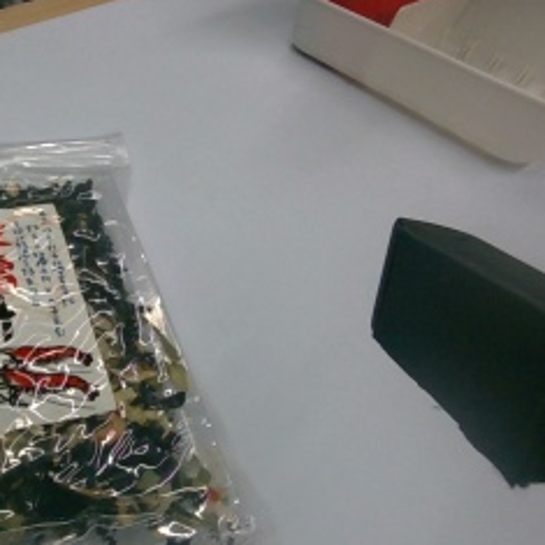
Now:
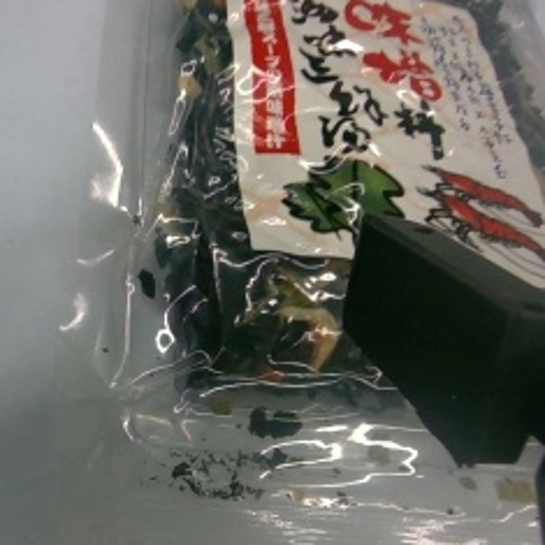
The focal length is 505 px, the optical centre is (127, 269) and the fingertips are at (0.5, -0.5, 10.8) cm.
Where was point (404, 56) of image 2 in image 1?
out of view
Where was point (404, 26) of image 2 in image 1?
out of view
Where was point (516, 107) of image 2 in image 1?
[90, 267]
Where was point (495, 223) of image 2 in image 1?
[49, 377]
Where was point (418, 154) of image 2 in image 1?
out of view
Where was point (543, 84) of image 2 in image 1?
[117, 237]
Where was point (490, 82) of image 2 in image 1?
[63, 258]
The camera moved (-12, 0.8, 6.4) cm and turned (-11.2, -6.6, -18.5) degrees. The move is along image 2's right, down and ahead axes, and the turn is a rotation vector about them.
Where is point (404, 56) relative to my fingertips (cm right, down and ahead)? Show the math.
Same point in image 1: out of view, so can't triangulate
Depth by eye ≈ 17.0 cm
Right of the camera = (x - centre x) × depth / focal length = (404 - 127) × 17.0 / 505 = 9.3 cm
Down from the camera = (y - centre y) × depth / focal length = (56 - 269) × 17.0 / 505 = -7.2 cm
From the fingertips = (right, down, depth) - fingertips = (9.3, -7.2, 17.0) - (0.5, -0.5, 10.8) = (8.8, -6.7, 6.2) cm
Would closing now pinch that exact spot? no
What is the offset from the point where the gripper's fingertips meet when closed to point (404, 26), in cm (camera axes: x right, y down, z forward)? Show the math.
Same point in image 1: out of view, so can't triangulate
Depth by eye ≈ 18.0 cm
Right of the camera ≈ 10.0 cm
Down from the camera ≈ -8.8 cm
From the fingertips = (right, down, depth) - fingertips = (10.0, -8.8, 18.0) - (0.5, -0.5, 10.8) = (9.5, -8.3, 7.2) cm
Would closing now pinch that exact spot? no
